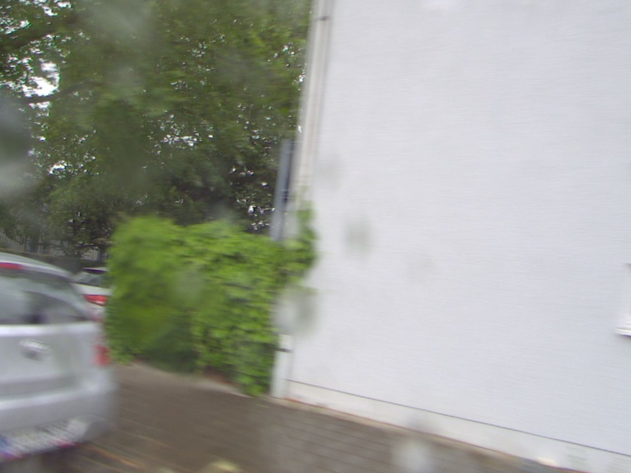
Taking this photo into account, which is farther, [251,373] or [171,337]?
[171,337]

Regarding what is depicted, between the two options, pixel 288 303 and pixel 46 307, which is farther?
pixel 288 303

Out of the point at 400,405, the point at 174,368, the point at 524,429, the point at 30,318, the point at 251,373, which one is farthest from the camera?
the point at 174,368

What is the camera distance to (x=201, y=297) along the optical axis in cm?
760

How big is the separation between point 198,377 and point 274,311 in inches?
59.1

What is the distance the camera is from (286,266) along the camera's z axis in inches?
284

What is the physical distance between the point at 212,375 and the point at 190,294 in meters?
1.12

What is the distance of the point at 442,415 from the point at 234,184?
21.2 m

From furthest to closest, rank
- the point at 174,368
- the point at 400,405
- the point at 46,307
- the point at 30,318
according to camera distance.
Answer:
the point at 174,368, the point at 400,405, the point at 46,307, the point at 30,318

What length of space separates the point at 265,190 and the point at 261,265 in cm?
1839

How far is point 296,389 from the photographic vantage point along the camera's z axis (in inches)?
280

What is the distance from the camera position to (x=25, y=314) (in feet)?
11.1

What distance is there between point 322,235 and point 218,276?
148cm

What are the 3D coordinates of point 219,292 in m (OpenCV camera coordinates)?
(-1.27, 0.70, 7.45)

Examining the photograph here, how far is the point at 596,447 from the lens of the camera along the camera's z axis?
568cm

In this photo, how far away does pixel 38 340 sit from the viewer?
3.36 meters

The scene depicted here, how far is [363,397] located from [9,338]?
444cm

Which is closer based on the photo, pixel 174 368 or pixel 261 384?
pixel 261 384

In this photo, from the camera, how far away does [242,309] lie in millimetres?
7335

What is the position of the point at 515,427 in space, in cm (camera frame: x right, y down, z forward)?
(203, 190, 599)

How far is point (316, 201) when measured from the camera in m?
7.34

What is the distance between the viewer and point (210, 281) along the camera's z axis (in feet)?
25.0

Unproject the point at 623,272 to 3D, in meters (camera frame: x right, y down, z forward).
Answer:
(2.93, 0.35, 5.84)
